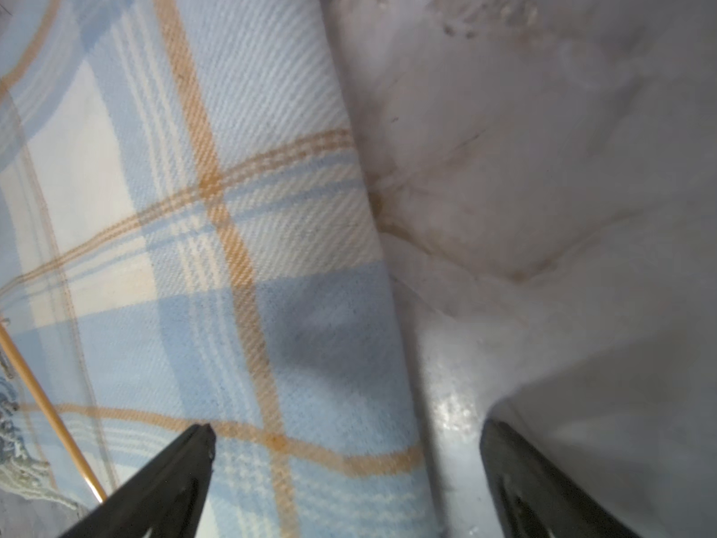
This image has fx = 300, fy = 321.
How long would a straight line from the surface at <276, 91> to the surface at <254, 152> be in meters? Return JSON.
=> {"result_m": 0.019}
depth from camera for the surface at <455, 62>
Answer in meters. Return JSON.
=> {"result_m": 0.083}
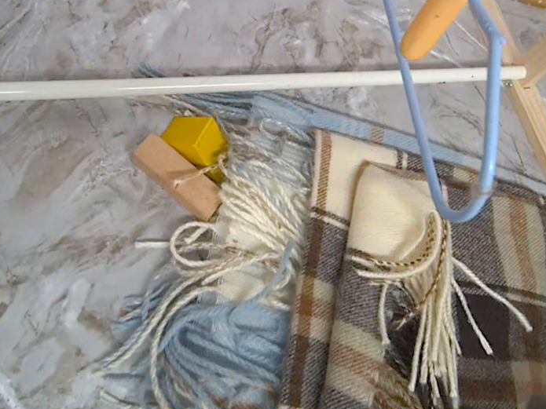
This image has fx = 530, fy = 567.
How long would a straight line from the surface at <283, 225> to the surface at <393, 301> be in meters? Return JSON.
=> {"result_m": 0.093}
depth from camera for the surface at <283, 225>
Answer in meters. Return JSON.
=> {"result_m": 0.405}
